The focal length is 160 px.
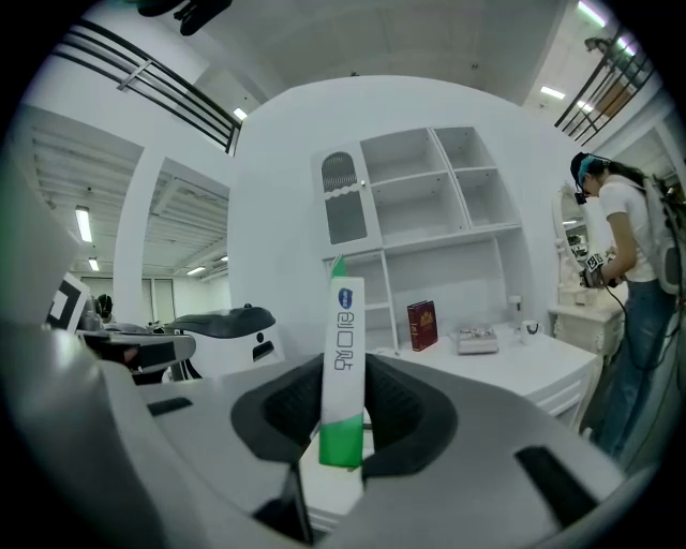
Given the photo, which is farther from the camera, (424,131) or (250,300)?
(250,300)

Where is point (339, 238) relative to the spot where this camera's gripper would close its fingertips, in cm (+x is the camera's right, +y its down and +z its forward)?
(-2.6, -22.5, 66.1)

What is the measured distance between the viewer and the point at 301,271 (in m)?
1.136

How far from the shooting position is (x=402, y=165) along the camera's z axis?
0.937m

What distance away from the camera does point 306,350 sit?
1111 millimetres

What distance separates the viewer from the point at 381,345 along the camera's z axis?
895 mm

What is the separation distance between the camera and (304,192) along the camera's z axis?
3.798 ft

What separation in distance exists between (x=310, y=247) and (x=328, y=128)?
3.593ft

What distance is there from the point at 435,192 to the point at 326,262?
2.502ft

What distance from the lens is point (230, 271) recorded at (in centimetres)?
138.9

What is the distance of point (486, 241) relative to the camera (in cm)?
78.9

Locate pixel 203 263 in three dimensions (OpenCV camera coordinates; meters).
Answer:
(-4.310, -0.337, 3.949)

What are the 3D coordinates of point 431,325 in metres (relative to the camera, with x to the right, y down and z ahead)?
(0.442, 0.265, 0.765)

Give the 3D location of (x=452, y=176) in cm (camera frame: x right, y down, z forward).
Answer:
(51.9, -47.7, 63.4)

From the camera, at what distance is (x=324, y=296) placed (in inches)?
42.47

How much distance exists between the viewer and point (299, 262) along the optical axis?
45.09 inches

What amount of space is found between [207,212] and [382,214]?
2.859 metres

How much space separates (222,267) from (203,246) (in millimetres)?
1116

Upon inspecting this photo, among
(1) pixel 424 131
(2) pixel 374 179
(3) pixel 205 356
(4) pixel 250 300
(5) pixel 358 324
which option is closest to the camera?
(5) pixel 358 324

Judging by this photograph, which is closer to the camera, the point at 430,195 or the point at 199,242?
the point at 430,195

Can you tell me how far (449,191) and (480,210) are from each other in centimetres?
30.4

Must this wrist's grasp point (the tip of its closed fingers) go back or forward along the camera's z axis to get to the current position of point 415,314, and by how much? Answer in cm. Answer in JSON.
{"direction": "forward", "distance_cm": 62.1}

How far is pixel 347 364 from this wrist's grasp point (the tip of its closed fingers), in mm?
16

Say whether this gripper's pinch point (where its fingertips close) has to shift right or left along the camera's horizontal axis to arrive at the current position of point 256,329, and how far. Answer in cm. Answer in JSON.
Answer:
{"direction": "left", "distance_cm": 46.7}

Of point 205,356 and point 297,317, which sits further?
point 297,317

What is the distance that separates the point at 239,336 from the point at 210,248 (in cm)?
408.9

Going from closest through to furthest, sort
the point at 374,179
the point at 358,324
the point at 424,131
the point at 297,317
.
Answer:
the point at 358,324, the point at 424,131, the point at 374,179, the point at 297,317
